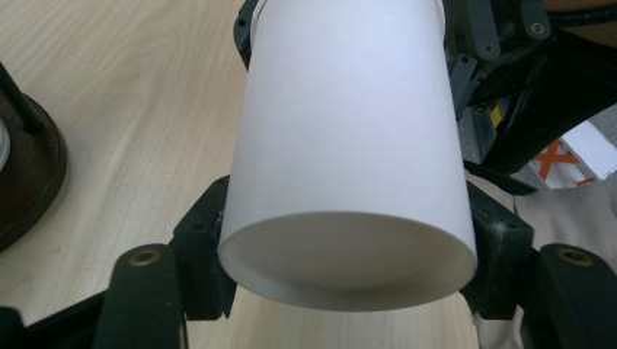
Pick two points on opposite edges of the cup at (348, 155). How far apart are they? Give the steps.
True size ≈ 5.1 cm
Edge pixels: (236, 155), (460, 155)
Size in the image = 460 - 236 = 224 px
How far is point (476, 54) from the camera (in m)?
0.119
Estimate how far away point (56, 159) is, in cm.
15.9
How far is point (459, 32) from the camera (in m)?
0.129
